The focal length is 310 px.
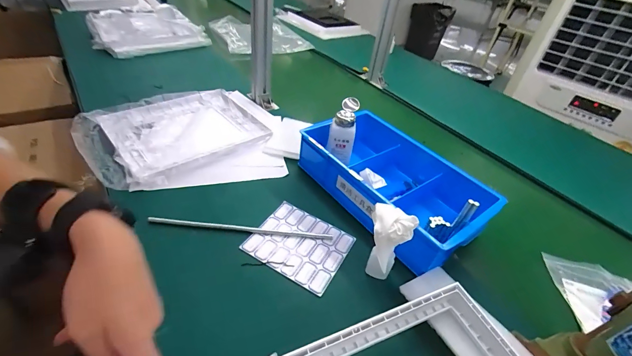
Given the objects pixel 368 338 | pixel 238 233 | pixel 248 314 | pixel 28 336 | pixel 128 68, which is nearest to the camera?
pixel 368 338

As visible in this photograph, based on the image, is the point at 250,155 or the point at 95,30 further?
the point at 95,30

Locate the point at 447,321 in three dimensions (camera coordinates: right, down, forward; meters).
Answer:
(0.168, 0.184, 0.392)

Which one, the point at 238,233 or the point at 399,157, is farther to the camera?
the point at 399,157

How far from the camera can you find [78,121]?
65.3cm

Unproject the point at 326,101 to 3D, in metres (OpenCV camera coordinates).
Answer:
(0.050, -0.356, 1.429)

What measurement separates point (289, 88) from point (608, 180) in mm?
1162

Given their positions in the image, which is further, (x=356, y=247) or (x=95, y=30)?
(x=95, y=30)

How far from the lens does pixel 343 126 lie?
58.3 cm

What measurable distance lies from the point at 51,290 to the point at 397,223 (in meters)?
0.716

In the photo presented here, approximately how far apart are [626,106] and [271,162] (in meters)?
1.150

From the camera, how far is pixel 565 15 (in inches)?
38.46

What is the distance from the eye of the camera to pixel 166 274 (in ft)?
1.432

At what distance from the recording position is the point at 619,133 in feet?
3.282

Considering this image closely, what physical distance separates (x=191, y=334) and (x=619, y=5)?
137.9 centimetres

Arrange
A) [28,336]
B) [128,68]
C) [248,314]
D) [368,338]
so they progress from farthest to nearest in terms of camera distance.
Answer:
[128,68] > [28,336] > [248,314] > [368,338]

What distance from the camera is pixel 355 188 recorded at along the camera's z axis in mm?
525

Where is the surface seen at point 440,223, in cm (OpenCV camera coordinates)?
(19.8, 7.3, 48.4)

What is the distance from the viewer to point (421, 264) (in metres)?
0.448

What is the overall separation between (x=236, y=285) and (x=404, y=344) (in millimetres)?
239

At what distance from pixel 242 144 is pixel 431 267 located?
17.49 inches

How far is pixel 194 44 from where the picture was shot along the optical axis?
3.624 feet

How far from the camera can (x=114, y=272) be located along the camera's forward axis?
25.4 centimetres
